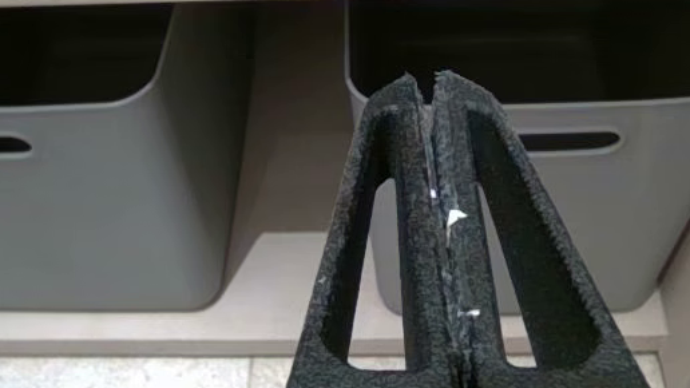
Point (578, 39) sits 29.4 inches from the camera.
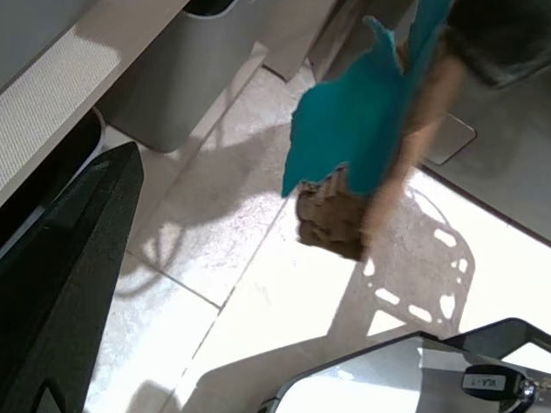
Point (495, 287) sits 34.4 inches from the camera.
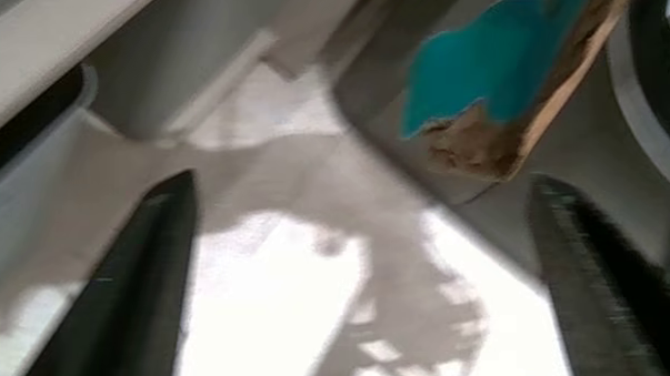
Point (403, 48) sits 32.7 inches from the camera.
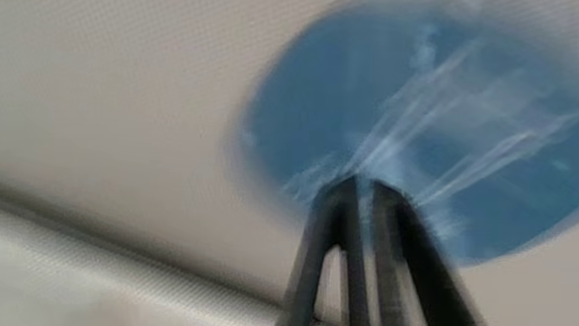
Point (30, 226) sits 8.9 inches from the camera.
